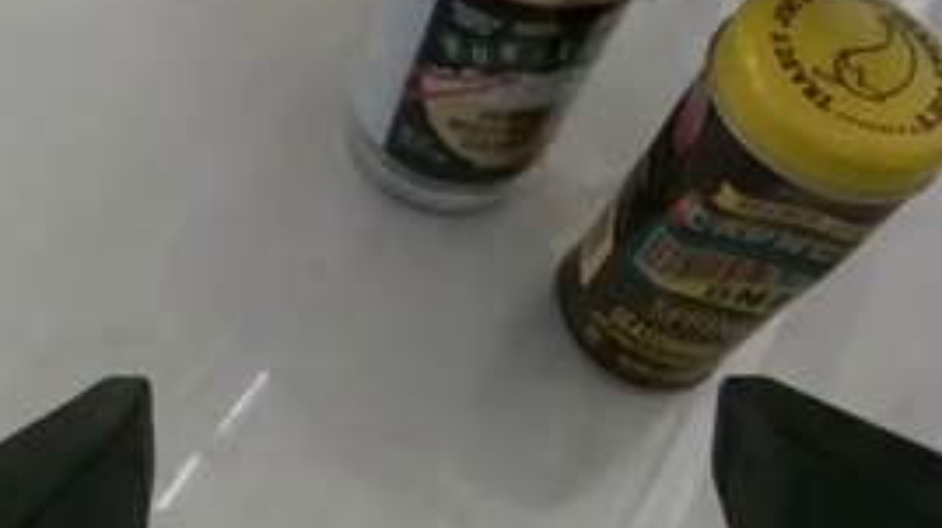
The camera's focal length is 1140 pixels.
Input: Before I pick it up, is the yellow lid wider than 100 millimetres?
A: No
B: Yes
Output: A
